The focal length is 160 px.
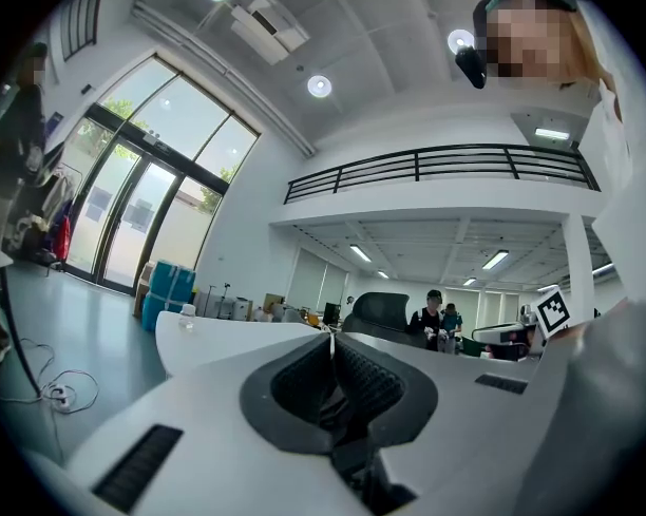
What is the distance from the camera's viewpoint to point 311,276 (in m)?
5.055

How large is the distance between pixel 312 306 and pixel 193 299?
356.3cm

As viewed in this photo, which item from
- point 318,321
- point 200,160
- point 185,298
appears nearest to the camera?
point 185,298

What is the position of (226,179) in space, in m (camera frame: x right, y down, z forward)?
(-2.108, -1.690, 2.978)

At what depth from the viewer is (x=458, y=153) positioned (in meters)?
1.756

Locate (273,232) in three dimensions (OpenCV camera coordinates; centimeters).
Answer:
(-122.1, -62.9, 385.3)

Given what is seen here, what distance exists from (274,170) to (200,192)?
6.120ft

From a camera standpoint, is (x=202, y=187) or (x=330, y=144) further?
(x=330, y=144)

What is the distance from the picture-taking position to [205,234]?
2.826m

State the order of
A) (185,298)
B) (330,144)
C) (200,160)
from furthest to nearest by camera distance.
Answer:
1. (330,144)
2. (200,160)
3. (185,298)

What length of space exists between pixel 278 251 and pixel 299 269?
0.912 metres

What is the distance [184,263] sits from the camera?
99.74 inches

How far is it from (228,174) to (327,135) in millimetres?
2640

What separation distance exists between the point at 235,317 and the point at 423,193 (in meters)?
3.586

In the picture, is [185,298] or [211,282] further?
[211,282]

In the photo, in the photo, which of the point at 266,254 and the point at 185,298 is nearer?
the point at 185,298

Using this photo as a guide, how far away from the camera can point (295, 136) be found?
3.642 meters

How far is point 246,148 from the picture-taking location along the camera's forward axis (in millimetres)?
3210

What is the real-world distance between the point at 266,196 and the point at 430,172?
134.16 inches

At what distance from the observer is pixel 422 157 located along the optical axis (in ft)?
6.779

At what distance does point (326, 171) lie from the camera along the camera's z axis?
3.281 metres

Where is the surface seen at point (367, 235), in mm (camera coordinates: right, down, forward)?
(1005, -500, 3468)

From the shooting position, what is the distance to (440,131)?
2011mm
